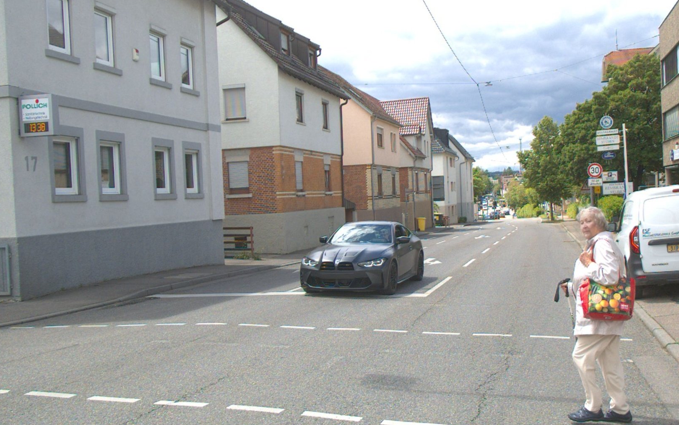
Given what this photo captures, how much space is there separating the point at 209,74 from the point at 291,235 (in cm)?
874

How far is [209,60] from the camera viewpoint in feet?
73.1

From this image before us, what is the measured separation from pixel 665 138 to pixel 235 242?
27951 millimetres

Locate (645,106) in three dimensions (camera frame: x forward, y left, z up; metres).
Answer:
(43.05, -19.81, 6.54)

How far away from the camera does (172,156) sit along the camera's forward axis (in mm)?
20201

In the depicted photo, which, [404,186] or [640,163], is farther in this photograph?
[404,186]

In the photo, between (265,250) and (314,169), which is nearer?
(265,250)

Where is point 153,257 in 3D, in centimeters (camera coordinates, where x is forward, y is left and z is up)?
(1889, 511, -118)

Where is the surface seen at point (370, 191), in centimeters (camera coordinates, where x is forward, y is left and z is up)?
(4290, -194, 127)

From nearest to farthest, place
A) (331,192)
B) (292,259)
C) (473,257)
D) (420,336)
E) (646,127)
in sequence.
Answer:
(420,336) < (473,257) < (292,259) < (331,192) < (646,127)

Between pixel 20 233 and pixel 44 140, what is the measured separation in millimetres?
2077

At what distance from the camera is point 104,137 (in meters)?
17.1

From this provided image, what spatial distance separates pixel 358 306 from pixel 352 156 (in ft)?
104

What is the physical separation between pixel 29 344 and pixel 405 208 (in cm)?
4756

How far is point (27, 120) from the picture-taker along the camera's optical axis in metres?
14.4

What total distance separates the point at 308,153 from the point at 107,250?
51.7 feet

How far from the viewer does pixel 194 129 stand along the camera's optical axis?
70.5 ft

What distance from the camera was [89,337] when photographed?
31.9 ft

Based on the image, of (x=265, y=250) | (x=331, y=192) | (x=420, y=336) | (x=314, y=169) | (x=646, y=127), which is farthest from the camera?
(x=646, y=127)

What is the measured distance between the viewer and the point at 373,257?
43.0 ft

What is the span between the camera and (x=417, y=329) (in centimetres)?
932

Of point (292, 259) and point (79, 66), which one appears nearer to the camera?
point (79, 66)

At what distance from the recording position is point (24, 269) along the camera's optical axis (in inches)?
565
